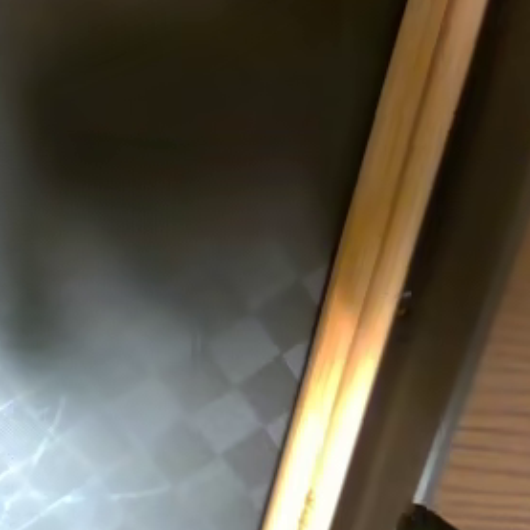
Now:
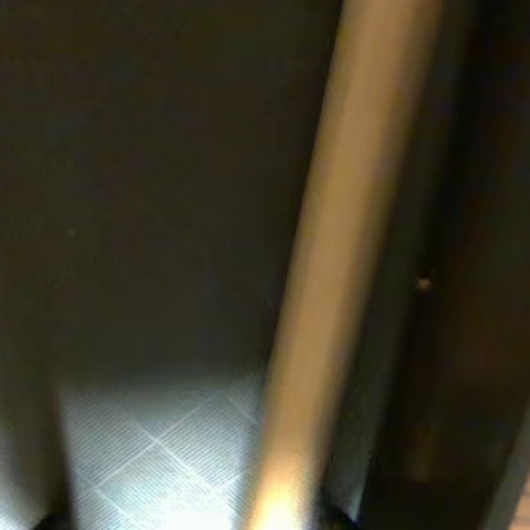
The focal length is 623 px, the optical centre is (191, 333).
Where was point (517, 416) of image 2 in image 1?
[456, 385]
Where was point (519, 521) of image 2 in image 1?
[451, 467]
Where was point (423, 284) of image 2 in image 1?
[405, 298]
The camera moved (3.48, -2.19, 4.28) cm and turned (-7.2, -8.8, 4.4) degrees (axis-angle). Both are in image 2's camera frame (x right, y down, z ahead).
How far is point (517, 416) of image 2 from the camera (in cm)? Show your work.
Same point in image 1: (456, 385)
Lens distortion: small
With the camera's turn undone = (456, 385) rotated by (7.2, 8.8, -4.4) degrees = (578, 281)
Disparity in y = 281 - 416 = -135 px
Pixels from centre = 281 - 333 = -52 px
Depth = (focal length · move down - pixels from centre · move ahead) / disparity = (623 · (-2.19) - (-52) · 4.28) / (-135) = (-1364.37 - (-222.56)) / (-135) = -1141.81 / (-135) = 8.5 cm
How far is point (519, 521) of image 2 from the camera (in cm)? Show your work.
Same point in image 1: (451, 467)
Lens distortion: small
With the camera's turn undone = (451, 467) rotated by (7.2, 8.8, -4.4) degrees = (573, 369)
Disparity in y = 369 - 521 = -152 px
Pixels from centre = 369 - 333 = 36 px
Depth = (focal length · move down - pixels from centre · move ahead) / disparity = (623 · (-2.19) - 36 · 4.28) / (-152) = (-1364.37 - 154.08) / (-152) = -1518.45 / (-152) = 10.0 cm
